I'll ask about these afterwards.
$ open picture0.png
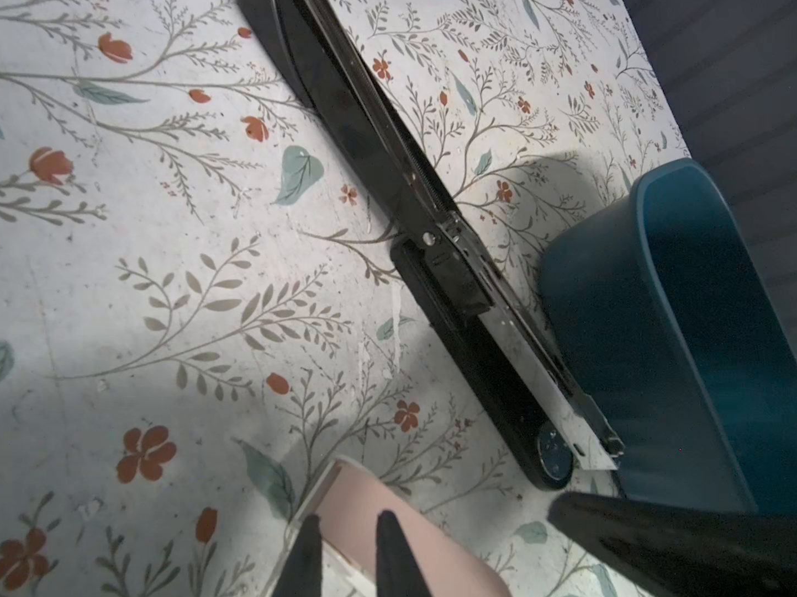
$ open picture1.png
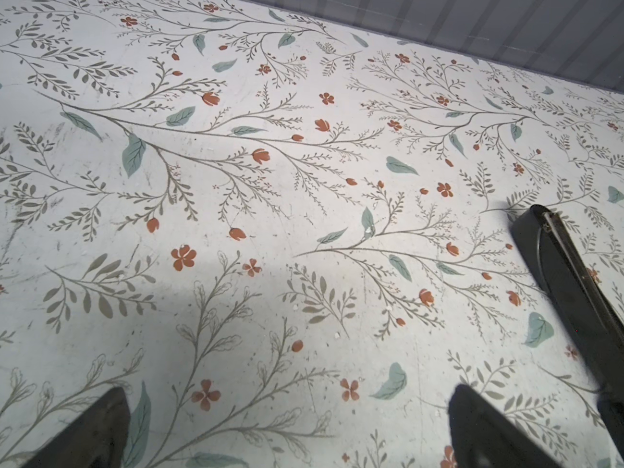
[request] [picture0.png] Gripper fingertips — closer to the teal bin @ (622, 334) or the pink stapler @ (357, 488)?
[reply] the pink stapler
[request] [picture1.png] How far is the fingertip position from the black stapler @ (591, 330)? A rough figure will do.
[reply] The gap is 10 in.
